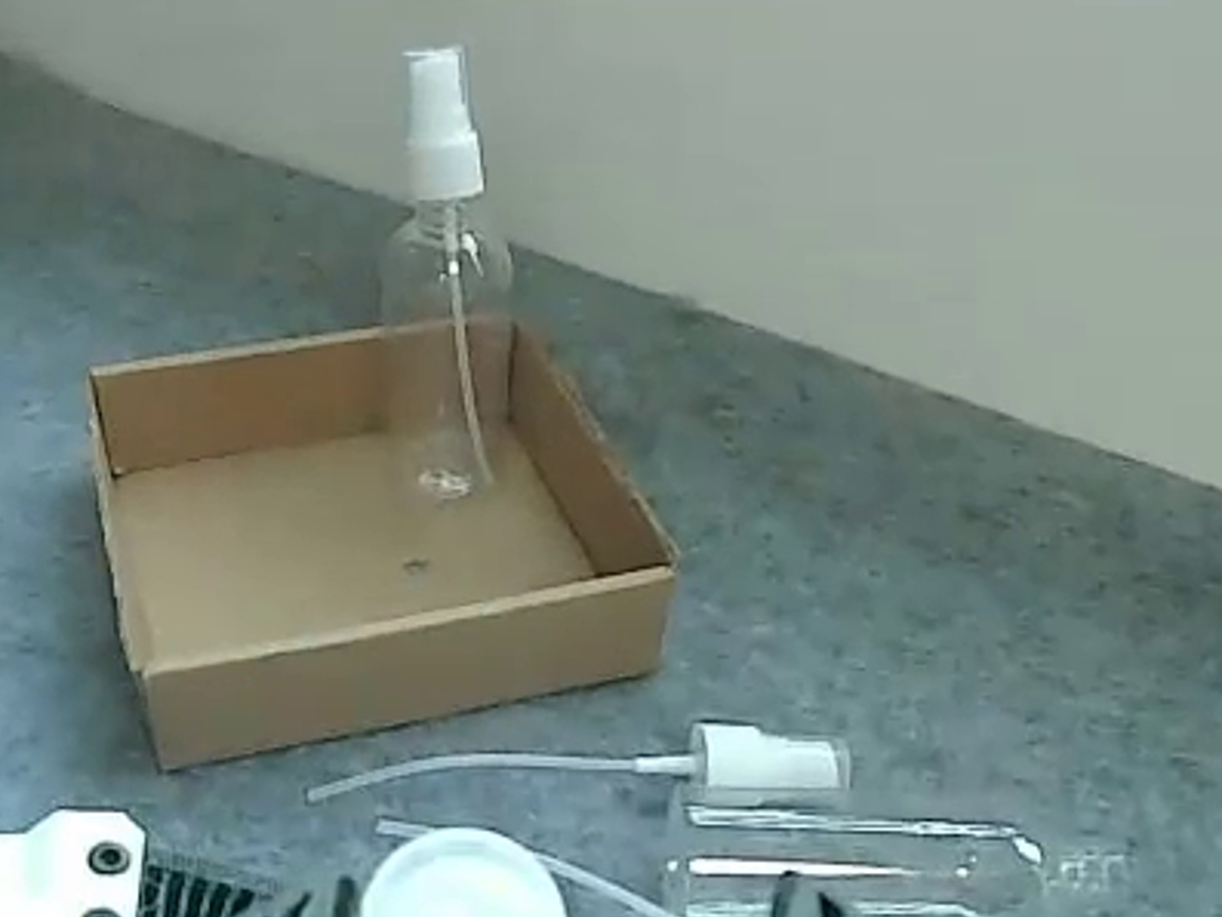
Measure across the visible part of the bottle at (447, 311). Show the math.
Real size ≈ 15.0 cm
Opposite edges: (447, 47), (447, 500)
Size in the image = 500 − 47 = 453 px
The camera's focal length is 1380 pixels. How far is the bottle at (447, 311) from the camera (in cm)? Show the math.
Depth = focal length × real size ÷ size in the image = 1380 × 15.0 ÷ 453 = 45.7 cm
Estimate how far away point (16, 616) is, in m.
0.442
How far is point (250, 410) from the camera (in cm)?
49.3
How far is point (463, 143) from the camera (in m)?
0.408
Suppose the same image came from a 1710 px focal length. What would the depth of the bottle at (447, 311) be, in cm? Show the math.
Depth = focal length × real size ÷ size in the image = 1710 × 15.0 ÷ 453 = 56.6 cm
